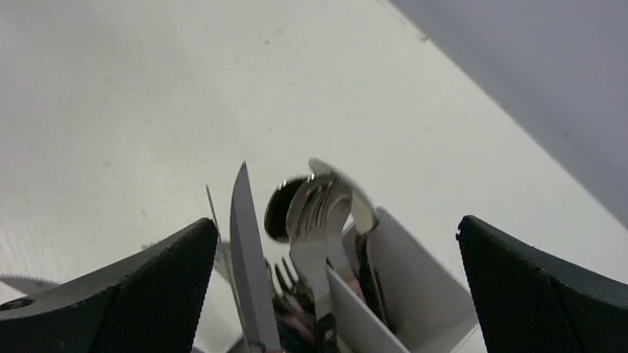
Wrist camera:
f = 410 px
Measured at the fingertips, my distance to the containers at pixel (409, 271) is 13.5 centimetres.
The knife at pixel (247, 246) lies at roughly 18.7 centimetres from the camera.
The depth at the eating utensils at pixel (314, 268) is 25.0 centimetres.
The side-to-side move that centers the gripper on the eating utensils at pixel (314, 268) is 1.6 centimetres left.
For the fingers to line up with the knife at pixel (247, 246), the hand should shift 4.2 centimetres left.
